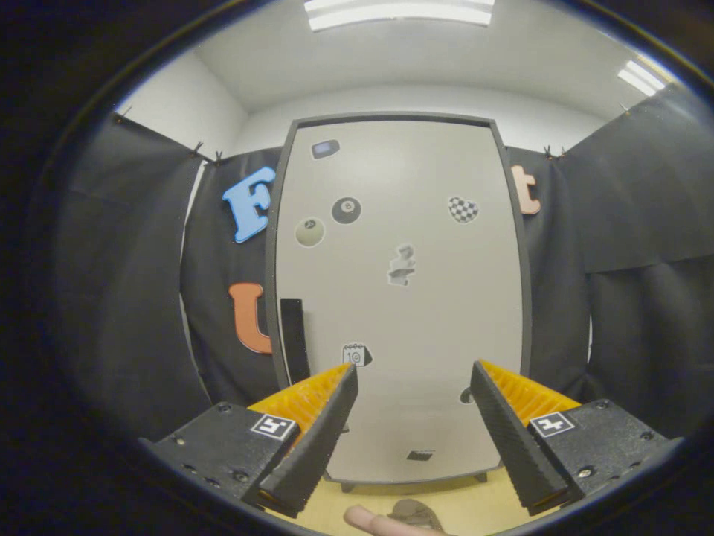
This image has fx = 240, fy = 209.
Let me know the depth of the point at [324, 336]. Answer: 191mm
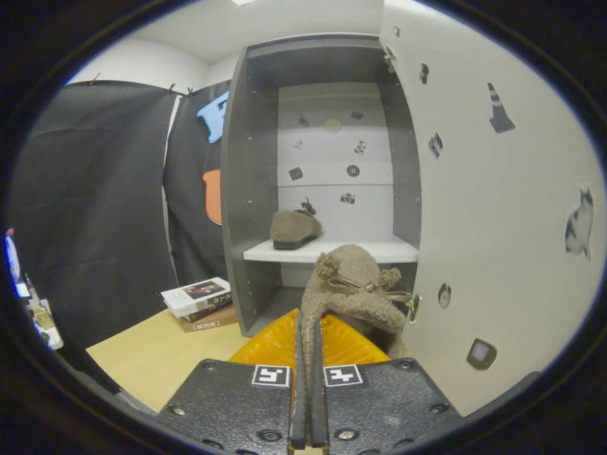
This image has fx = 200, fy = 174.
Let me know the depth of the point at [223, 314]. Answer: 606mm
